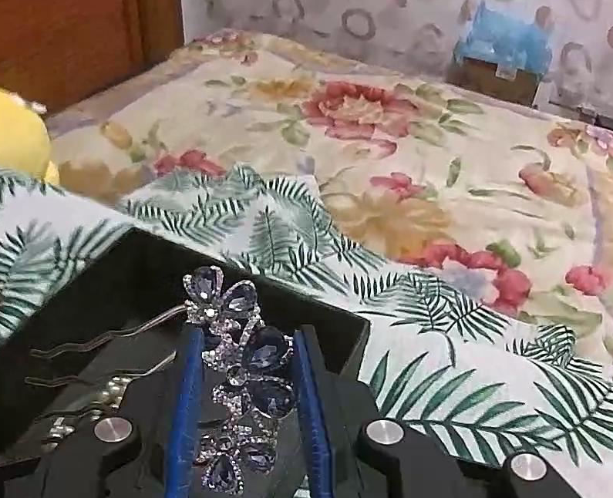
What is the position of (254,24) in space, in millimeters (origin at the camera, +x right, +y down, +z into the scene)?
(-227, -1053, 2046)

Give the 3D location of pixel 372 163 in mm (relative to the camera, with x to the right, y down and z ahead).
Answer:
(129, -165, 907)

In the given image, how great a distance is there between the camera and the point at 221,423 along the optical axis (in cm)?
10.9

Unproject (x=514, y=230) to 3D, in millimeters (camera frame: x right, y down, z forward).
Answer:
(365, -29, 774)

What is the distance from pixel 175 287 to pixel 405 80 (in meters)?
1.13

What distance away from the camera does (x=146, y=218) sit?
2.292 feet

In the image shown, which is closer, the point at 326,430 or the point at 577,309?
the point at 326,430

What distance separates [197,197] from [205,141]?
0.744 ft

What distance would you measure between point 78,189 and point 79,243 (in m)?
0.52

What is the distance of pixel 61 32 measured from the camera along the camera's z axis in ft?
3.08

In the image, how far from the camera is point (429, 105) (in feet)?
3.64

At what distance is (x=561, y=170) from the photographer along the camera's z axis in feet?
3.08

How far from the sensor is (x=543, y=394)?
22.1 centimetres

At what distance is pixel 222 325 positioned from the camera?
0.402 feet

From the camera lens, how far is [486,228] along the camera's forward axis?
0.77 meters

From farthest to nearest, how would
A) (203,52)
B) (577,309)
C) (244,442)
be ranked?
(203,52)
(577,309)
(244,442)

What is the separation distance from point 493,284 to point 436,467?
64.5cm

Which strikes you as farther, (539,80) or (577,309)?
(539,80)

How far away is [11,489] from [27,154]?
695 millimetres

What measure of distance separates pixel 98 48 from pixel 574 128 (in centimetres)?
125.9

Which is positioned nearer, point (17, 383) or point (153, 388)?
point (153, 388)

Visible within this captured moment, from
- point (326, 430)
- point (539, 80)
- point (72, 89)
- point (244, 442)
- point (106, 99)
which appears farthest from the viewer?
point (539, 80)

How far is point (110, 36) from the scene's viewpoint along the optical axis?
1.09m
